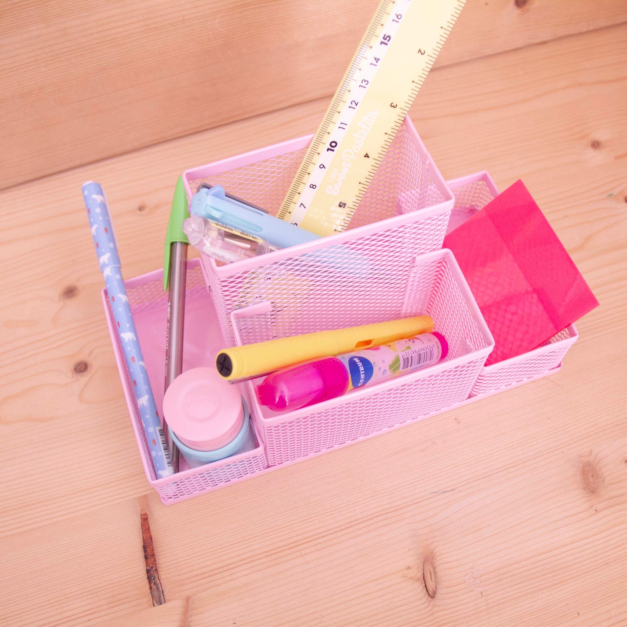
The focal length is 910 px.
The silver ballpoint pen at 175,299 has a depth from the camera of 458 mm.
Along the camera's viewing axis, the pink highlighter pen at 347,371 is 421 mm out.
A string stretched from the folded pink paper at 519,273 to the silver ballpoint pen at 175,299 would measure 174 mm.
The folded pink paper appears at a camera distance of 459 mm.
